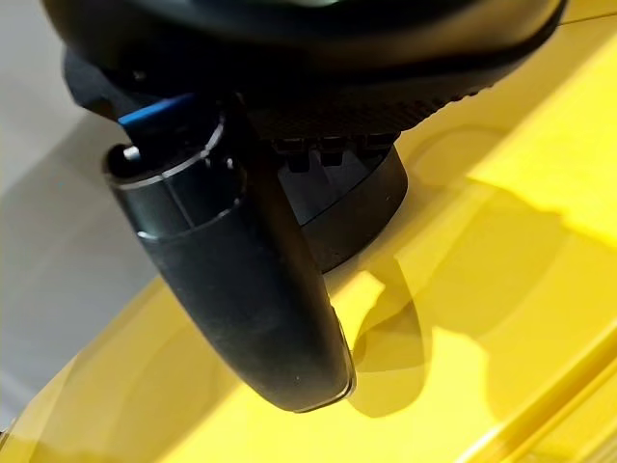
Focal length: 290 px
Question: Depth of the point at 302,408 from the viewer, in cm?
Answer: 8 centimeters.

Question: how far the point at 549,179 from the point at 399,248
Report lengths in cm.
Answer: 7 centimeters.

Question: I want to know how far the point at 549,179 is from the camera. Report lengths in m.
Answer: 0.14 meters.

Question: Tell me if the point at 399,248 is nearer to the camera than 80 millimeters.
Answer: No.

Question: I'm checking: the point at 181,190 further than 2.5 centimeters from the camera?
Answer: Yes.

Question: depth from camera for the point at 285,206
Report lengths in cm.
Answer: 7 centimeters.

